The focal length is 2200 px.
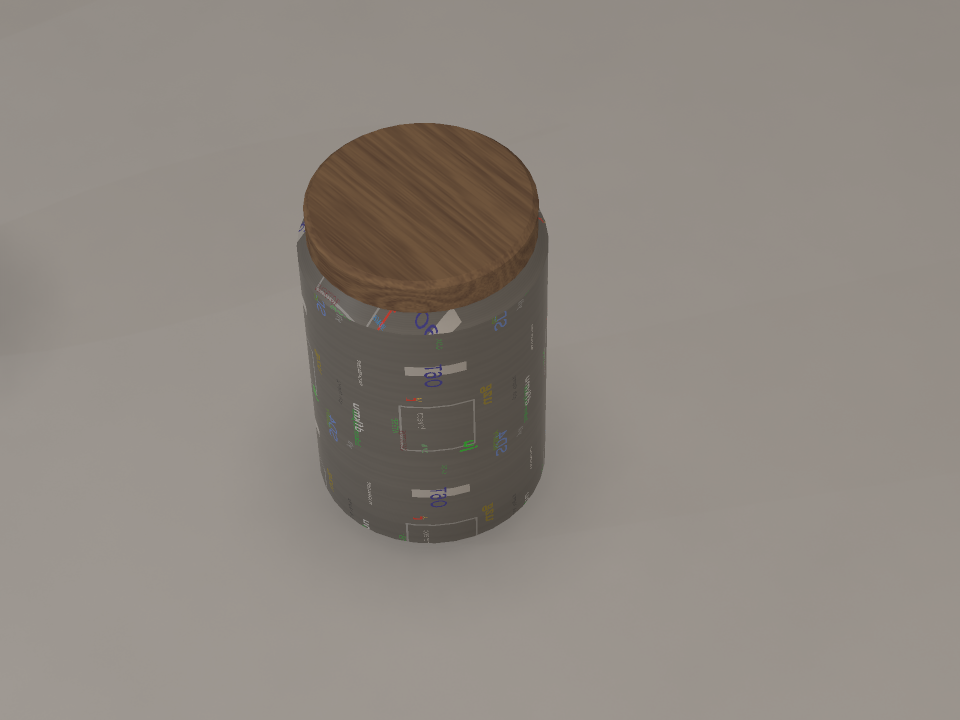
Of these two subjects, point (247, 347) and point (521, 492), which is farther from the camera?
point (247, 347)

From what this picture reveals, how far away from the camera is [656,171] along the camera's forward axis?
0.940 meters

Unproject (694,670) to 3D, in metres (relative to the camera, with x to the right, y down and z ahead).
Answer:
(0.075, 0.109, 0.775)

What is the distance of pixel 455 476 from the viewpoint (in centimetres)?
77.7

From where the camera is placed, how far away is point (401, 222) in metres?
0.725

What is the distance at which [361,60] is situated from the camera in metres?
0.990

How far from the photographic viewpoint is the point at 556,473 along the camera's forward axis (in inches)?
32.80

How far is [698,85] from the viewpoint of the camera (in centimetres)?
97.6

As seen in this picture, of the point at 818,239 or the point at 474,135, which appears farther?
the point at 818,239

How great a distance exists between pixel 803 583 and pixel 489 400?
0.459 feet

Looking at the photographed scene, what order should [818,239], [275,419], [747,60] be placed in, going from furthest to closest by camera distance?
1. [747,60]
2. [818,239]
3. [275,419]

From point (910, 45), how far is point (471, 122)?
0.204m

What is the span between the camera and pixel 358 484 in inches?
31.19

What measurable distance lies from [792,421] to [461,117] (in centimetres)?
21.6

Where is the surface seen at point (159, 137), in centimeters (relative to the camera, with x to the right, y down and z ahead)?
(-14.0, -9.7, 95.8)

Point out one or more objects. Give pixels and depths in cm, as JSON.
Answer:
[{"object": "jar", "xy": [426, 330], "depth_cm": 71.9}]

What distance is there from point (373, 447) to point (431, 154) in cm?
10.5

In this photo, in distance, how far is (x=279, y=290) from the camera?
35.33 inches
